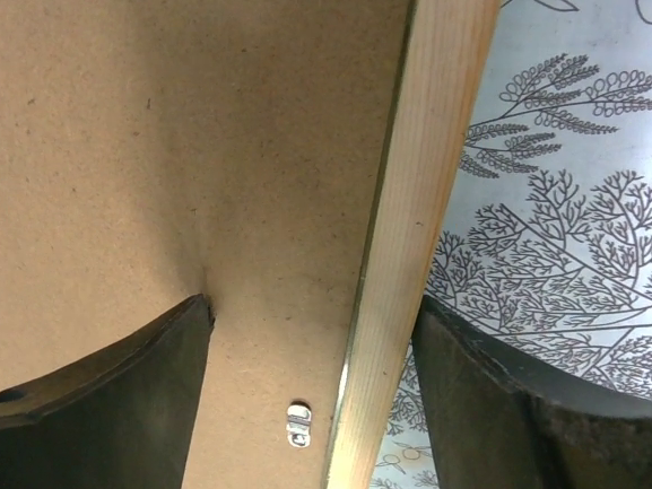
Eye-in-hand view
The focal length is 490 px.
Input: Does the camera see the surface at (x=346, y=387) at a greater distance than the surface at (x=367, y=306)? Yes or no?
Output: Yes
Input: What depth would a depth sensor at the camera report for the surface at (x=457, y=233)?
Output: It's about 13.7 cm away.
Input: Quick one: depth of the surface at (x=191, y=342)?
Output: I'd say 12.6 cm.
Input: Which one is closer to the lens, the surface at (x=116, y=260) or the surface at (x=570, y=174), in this image?
Output: It's the surface at (x=570, y=174).
Input: In this picture, how far from the camera is the surface at (x=512, y=104)?
Output: 11.7 cm from the camera.
